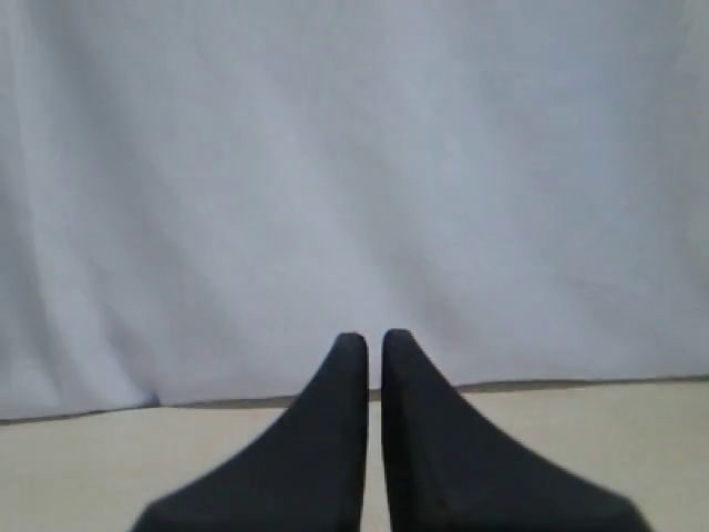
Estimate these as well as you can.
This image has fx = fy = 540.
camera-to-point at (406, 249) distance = 676 mm.
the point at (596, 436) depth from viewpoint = 639 mm.
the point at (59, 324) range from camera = 719 mm.
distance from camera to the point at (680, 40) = 595 mm.
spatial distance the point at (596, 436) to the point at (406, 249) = 307 mm.
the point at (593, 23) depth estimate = 586 mm.
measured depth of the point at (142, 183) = 655 mm.
